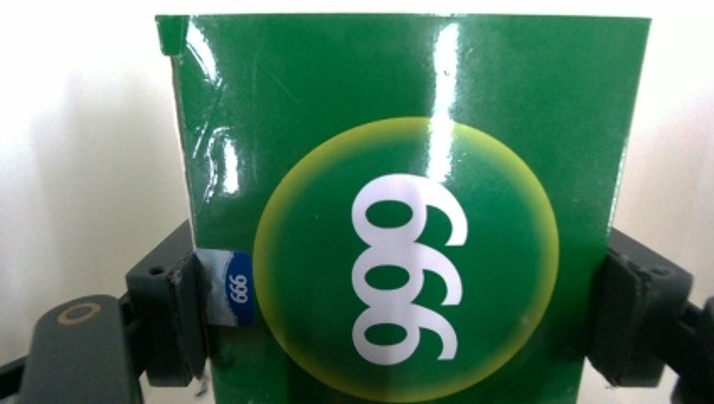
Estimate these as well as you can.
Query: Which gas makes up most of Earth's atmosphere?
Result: Nitrogen makes up most of Earth's atmosphere, at about 78 percent.
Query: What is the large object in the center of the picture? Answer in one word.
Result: Box
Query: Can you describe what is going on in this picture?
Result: A shiny green box with a yellow-edged circle and large white digits turned sideways is positioned between two black gripper jaws. A small blue and white label is on its left side. The background is a plain, pale surface.
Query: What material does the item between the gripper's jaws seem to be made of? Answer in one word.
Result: Cardboard
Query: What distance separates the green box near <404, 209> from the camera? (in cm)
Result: about 6.4 cm
